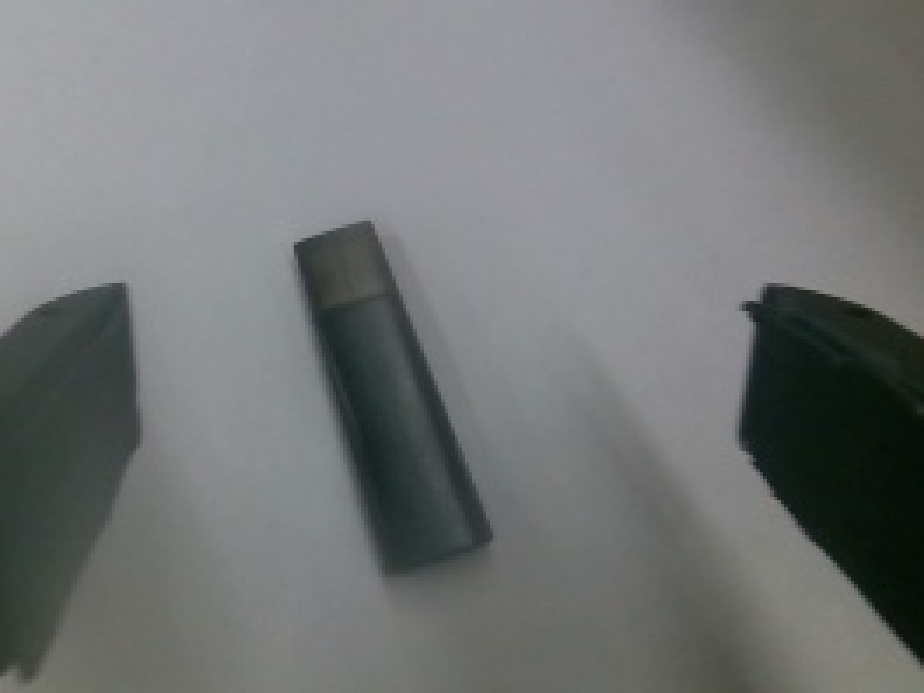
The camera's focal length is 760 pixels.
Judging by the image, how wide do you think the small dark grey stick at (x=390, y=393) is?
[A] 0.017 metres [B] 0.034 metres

A

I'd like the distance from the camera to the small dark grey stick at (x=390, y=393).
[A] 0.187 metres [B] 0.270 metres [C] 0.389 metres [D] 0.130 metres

D

